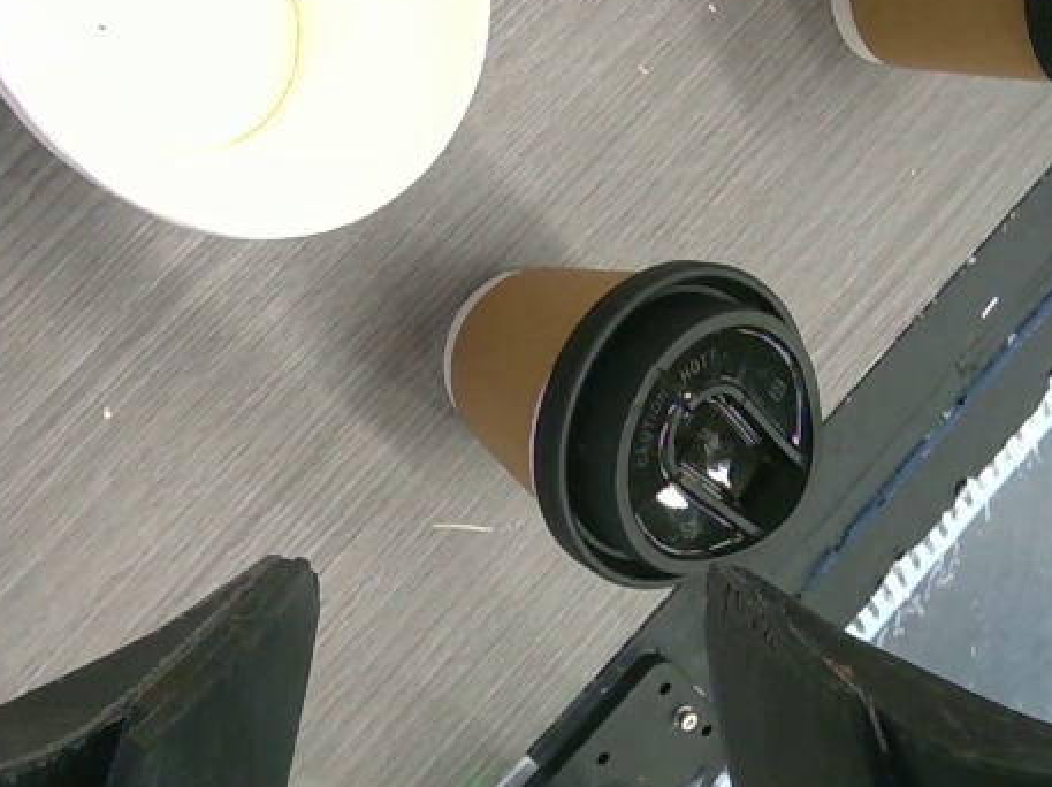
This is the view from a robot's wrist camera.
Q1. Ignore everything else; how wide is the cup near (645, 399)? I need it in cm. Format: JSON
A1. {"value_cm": 9.8}

